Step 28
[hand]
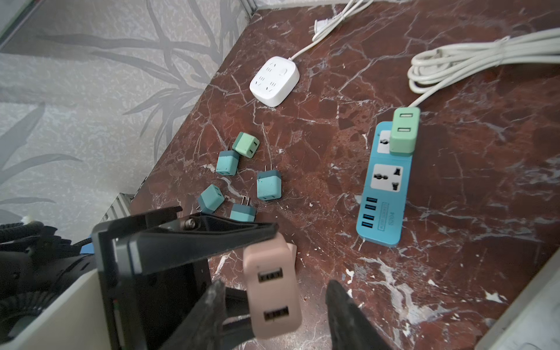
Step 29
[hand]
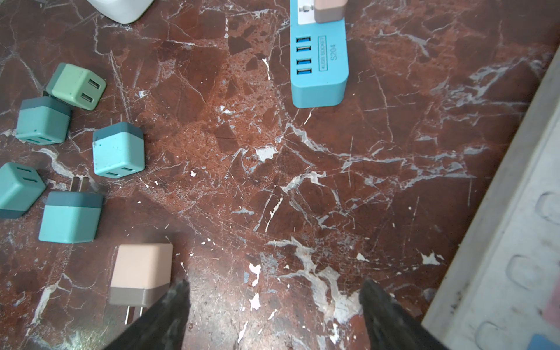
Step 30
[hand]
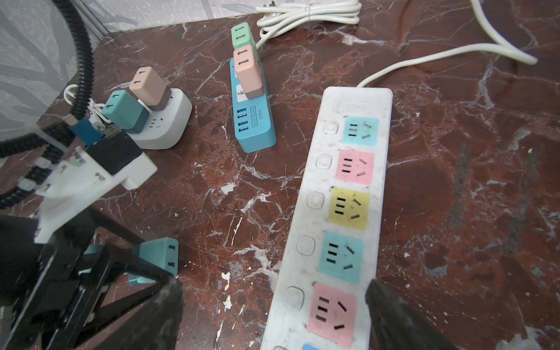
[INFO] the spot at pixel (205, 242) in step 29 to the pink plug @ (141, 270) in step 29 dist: 53 millimetres
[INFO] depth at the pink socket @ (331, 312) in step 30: 160 millimetres
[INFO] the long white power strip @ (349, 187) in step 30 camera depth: 196 millimetres
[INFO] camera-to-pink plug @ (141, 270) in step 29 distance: 164 millimetres
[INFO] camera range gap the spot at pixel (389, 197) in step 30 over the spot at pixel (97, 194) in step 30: 53 millimetres
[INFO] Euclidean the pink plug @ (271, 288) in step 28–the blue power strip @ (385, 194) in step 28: 218 millimetres
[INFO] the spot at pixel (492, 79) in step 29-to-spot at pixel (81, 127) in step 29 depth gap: 74 millimetres
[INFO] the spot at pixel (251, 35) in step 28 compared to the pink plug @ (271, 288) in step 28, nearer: the pink plug @ (271, 288) in step 28
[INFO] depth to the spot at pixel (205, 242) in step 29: 187 millimetres
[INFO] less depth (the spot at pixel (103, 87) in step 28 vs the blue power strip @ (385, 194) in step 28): the blue power strip @ (385, 194) in step 28
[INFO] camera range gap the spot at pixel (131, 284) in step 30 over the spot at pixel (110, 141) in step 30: 62 millimetres
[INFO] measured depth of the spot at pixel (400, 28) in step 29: 198 millimetres
